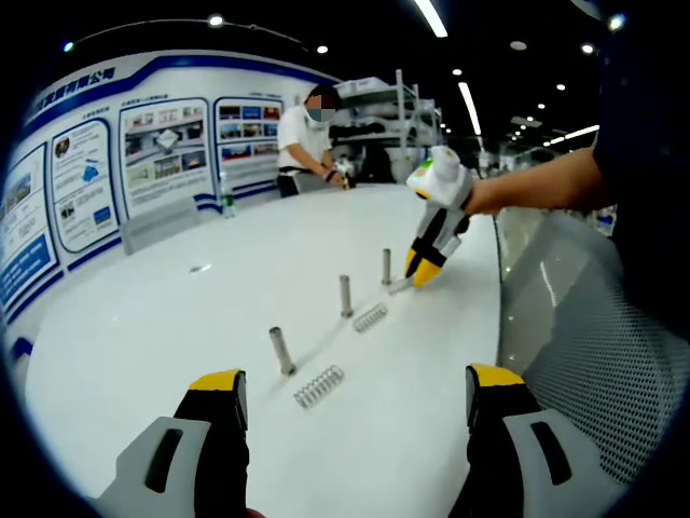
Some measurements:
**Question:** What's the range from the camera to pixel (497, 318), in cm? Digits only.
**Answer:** 26.2

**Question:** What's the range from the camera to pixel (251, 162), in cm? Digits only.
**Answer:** 221.3

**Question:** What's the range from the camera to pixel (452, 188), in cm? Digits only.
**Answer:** 26.5

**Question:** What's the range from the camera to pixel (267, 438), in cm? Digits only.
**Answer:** 14.3

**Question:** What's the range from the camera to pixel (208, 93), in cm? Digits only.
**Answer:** 145.4

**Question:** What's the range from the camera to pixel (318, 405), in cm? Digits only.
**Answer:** 17.8

